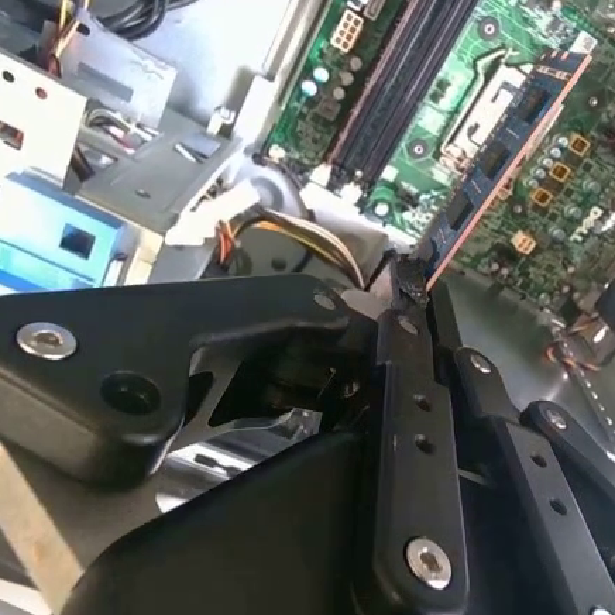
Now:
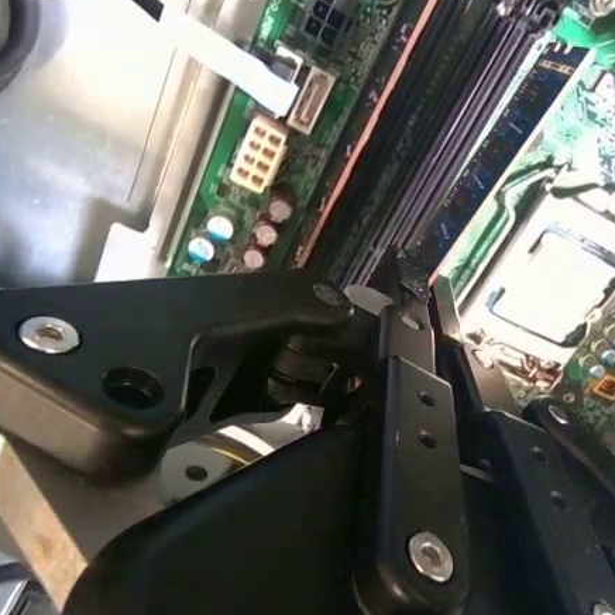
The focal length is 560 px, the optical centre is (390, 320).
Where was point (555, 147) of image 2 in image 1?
[505, 37]
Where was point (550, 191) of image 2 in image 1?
[504, 63]
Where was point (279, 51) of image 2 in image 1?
out of view
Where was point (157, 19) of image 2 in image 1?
out of view
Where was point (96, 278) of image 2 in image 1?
[240, 112]
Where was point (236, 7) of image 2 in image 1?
out of view
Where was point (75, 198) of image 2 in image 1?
[231, 64]
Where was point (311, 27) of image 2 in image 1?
out of view
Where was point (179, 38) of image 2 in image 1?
out of view
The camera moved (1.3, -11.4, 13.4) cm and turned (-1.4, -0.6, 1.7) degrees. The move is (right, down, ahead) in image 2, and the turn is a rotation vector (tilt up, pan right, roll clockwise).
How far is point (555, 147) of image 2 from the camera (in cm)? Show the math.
Same point in image 1: (505, 37)
Lens distortion: small
Without the rotation = (505, 37) rotated by (1.4, 0.6, -1.7) degrees = (504, 16)
Parallax in y = 16 − 147 = -131 px
Pixels from centre = 16 − 320 = -304 px
Depth = (focal length × move down − pixels from centre × move ahead) / parallax = (560 × (-11.4) − (-304) × 13.4) / (-131) = (-6384 − (-4073.6)) / (-131) = -2310.4 / (-131) = 17.6 cm
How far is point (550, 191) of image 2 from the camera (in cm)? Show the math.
Same point in image 1: (504, 63)
Lens distortion: small
Without the rotation = (504, 63) rotated by (1.4, 0.6, -1.7) degrees = (504, 42)
Parallax in y = 42 − 191 = -149 px
Pixels from centre = 42 − 320 = -278 px
Depth = (focal length × move down − pixels from centre × move ahead) / parallax = (560 × (-11.4) − (-278) × 13.4) / (-149) = (-6384 − (-3725.2)) / (-149) = -2658.8 / (-149) = 17.8 cm
